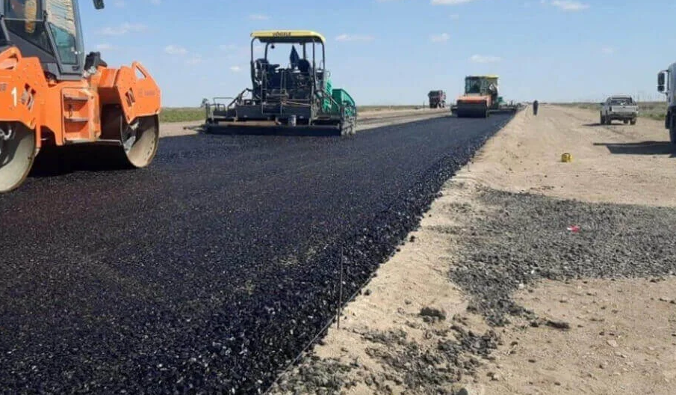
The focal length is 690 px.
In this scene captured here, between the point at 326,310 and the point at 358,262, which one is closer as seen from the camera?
the point at 326,310

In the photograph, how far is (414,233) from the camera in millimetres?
6700

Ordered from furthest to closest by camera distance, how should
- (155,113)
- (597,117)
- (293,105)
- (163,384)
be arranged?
(597,117) > (293,105) > (155,113) > (163,384)

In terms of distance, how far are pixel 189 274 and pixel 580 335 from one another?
2.58m

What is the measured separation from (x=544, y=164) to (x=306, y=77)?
887 cm

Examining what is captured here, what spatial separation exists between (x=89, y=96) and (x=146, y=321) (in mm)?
6612

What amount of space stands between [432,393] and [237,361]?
37.8 inches

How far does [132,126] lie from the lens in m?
10.8

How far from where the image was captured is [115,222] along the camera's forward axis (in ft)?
20.9

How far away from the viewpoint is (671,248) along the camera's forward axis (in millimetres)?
6510

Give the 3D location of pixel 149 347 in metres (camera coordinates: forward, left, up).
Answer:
(3.47, 0.94, -0.75)

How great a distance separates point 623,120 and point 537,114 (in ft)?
78.7

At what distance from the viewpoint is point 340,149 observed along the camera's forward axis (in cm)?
1551

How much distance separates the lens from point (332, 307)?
14.2 feet

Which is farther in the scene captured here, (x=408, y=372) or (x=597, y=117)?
(x=597, y=117)

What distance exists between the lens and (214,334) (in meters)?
3.66

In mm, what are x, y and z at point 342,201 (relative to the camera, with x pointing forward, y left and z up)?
(8053, -52, -47)

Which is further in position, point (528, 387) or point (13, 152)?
point (13, 152)

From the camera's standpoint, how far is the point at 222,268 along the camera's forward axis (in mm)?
4908

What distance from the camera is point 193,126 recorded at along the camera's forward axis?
26.7 meters

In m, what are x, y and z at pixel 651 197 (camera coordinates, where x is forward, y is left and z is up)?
(9.98, -4.53, 0.00)

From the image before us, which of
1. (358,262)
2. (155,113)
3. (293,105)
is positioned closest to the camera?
(358,262)

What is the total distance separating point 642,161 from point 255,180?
10.1 meters
